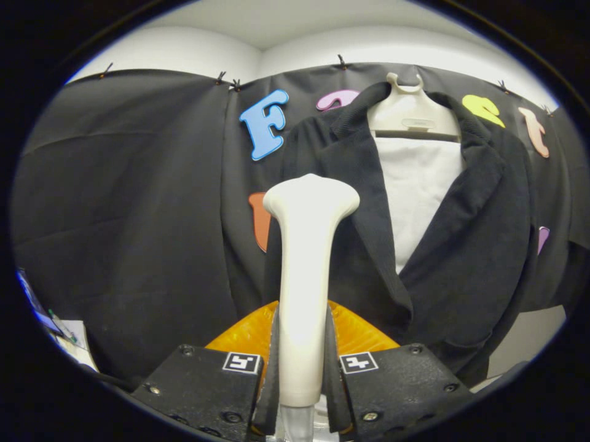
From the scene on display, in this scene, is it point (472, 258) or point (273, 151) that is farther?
point (273, 151)

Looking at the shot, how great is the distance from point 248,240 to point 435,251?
730mm

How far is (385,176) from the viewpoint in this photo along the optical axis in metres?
0.221

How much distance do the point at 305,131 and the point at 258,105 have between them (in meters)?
0.707

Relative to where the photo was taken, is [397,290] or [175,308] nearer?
[397,290]

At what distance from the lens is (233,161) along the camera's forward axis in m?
0.829

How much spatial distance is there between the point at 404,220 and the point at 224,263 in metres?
0.847

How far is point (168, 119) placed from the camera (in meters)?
0.562

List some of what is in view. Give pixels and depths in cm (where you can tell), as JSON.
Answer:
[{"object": "cream garment steamer", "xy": [306, 258], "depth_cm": 12.8}, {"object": "black jacket", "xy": [460, 246], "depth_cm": 16.5}, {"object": "cream hanger", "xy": [413, 113]}, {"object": "white panel", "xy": [420, 191], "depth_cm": 19.7}, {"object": "pale wall", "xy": [527, 344]}]

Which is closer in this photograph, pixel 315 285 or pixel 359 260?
pixel 315 285

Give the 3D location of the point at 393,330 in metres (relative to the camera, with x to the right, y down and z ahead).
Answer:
(0.128, 0.167, 0.198)

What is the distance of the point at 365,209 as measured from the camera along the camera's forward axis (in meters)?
0.211

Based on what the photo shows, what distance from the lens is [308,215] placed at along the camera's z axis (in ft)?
0.471

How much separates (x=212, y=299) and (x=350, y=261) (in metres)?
0.821

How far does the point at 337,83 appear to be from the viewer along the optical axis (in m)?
0.632

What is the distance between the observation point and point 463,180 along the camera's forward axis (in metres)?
0.151

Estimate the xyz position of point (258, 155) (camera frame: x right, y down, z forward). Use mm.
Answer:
(-155, -312, 776)

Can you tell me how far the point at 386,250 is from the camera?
198 mm
